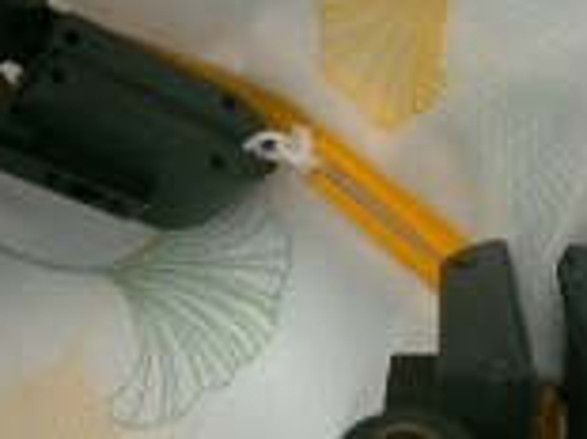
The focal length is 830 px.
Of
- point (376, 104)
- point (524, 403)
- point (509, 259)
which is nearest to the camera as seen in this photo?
point (524, 403)

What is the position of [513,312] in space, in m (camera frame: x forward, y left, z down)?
(0.081, -0.022, 0.009)

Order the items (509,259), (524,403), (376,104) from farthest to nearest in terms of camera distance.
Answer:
(376,104) > (509,259) > (524,403)

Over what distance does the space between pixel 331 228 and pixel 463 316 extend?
0.060m

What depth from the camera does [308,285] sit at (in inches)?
5.41

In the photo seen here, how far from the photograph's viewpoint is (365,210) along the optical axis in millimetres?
130

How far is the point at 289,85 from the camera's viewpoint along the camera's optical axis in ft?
0.458

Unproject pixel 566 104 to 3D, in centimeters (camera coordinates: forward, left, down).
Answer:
(9.8, -3.4, -1.4)

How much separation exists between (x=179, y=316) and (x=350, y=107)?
0.165ft

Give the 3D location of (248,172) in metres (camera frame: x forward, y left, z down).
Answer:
(0.134, 0.006, -0.007)

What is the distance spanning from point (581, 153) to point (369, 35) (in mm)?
42

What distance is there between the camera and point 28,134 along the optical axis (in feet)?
0.436

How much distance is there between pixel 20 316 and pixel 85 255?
1.7 centimetres

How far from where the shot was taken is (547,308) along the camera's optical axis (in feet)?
0.306

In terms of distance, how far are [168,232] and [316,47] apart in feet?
0.153

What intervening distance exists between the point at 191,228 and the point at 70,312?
3.3 cm

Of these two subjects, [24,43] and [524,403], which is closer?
[524,403]

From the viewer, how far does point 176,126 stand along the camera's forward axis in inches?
4.74

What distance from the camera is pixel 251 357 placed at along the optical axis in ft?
0.479

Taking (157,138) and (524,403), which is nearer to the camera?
(524,403)

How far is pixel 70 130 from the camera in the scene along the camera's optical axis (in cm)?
12.3

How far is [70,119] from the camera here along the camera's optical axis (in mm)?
124

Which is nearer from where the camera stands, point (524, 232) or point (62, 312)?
point (524, 232)
